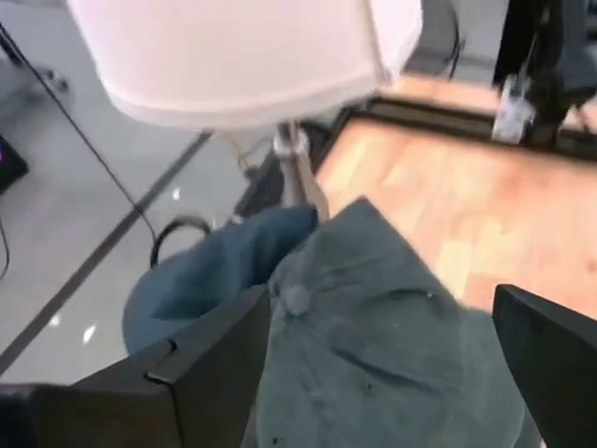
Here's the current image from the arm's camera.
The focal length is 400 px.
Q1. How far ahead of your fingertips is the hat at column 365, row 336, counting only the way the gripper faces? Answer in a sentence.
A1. For the fingertips to be even with the hat at column 365, row 336, the arm must advance 11.6 cm.

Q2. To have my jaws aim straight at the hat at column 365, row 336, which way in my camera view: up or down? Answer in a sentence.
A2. To aim directly at the hat at column 365, row 336, the end effector must shift, in its own camera frame, down.

